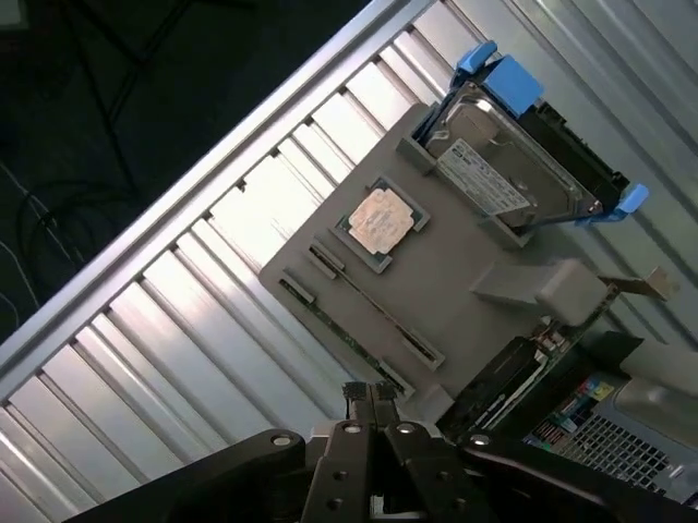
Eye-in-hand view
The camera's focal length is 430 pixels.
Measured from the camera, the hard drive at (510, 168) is 9.8 inches away.
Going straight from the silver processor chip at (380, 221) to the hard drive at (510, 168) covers 4.8 inches.
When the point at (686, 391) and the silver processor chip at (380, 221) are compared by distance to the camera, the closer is the point at (686, 391).
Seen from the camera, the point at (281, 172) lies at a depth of 14.5 inches.
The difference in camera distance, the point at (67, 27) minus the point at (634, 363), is 30.8 inches.
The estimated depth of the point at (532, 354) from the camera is 11.6 inches.
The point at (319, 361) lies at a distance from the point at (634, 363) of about 9.5 inches.
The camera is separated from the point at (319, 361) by 14.5 inches.
